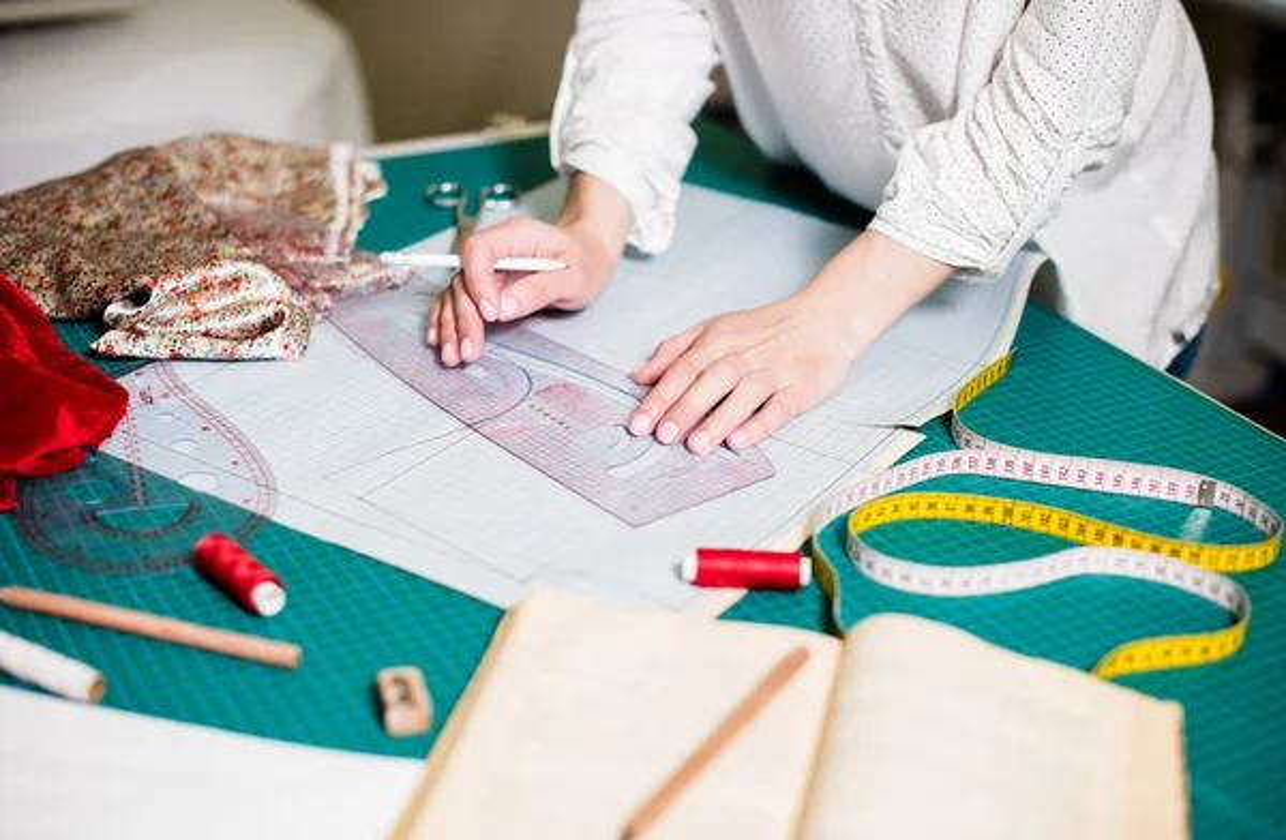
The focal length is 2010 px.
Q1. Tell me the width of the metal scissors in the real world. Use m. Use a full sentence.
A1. Edge to edge, the metal scissors spans 0.07 m.

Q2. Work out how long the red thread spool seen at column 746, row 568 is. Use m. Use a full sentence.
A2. The object referred to as the red thread spool seen at column 746, row 568 is roughly 0.07 m long.

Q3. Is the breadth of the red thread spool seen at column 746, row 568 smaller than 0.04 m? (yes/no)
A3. yes

